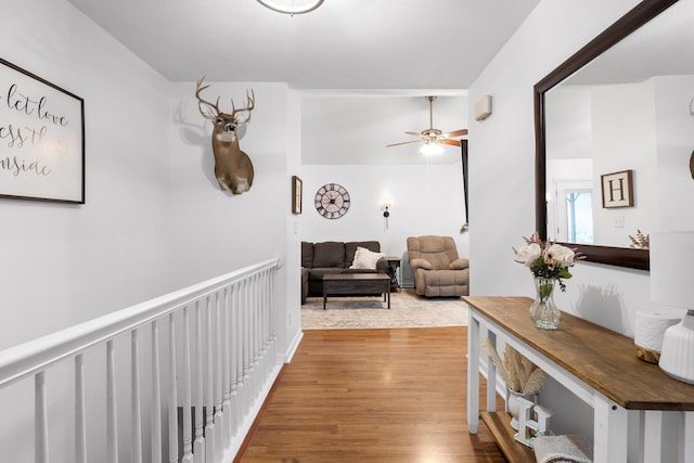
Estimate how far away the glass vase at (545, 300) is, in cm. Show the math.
Opposite edges: (544, 278), (544, 329)
Physical size ≈ 21.4 cm
Size in pixels = 329 - 278 = 51 px
Focal length ≈ 350 px
Depth = focal length · physical size / size in pixels = 350 · 21.4 / 51 = 146.9 cm
